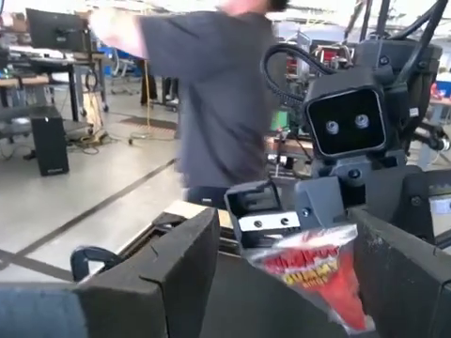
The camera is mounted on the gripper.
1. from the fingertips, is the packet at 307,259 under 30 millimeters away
yes
